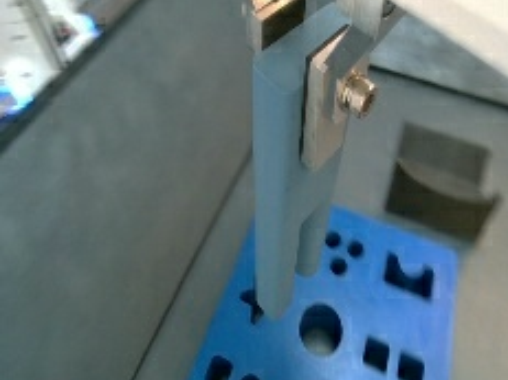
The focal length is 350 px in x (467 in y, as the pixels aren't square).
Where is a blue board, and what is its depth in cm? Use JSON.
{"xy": [355, 378], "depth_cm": 32.2}
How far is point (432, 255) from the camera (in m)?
0.38
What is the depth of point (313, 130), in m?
0.13
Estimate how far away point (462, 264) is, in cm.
42.7
